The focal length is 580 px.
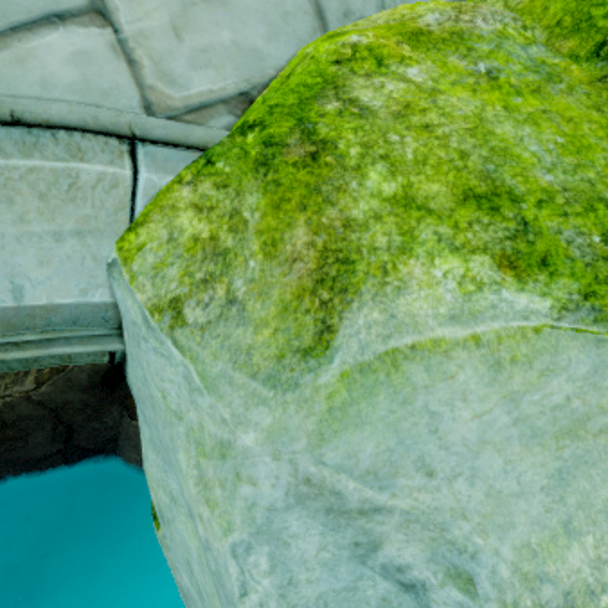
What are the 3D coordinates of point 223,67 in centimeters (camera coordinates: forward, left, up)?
(221, 29, 90)

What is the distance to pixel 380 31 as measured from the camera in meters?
2.12

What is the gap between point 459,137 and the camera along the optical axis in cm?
178

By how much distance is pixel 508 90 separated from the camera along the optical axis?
6.43 feet

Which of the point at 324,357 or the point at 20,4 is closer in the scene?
the point at 324,357

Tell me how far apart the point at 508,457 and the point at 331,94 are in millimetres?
1289

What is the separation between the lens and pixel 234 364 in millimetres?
1590

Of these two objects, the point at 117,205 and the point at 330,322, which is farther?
the point at 117,205

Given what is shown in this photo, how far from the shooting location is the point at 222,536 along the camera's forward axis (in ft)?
5.30

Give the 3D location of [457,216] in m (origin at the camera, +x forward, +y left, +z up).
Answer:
(1.61, -0.44, 0.25)

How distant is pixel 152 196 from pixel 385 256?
939 millimetres

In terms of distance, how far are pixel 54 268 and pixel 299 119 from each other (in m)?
0.94

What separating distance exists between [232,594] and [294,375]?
0.67m

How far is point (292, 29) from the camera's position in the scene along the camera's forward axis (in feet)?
7.56

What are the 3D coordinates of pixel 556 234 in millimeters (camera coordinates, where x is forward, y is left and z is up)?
(1559, -713, 195)

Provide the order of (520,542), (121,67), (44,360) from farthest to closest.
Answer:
(44,360), (121,67), (520,542)

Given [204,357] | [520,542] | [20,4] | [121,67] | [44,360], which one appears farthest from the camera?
[44,360]

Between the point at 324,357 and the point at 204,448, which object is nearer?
the point at 324,357

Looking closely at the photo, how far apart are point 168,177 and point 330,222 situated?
0.73 meters

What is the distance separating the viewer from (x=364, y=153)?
176cm

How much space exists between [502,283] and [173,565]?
2.69 m

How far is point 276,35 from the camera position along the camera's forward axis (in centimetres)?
228

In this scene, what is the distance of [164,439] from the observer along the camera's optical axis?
2.09m
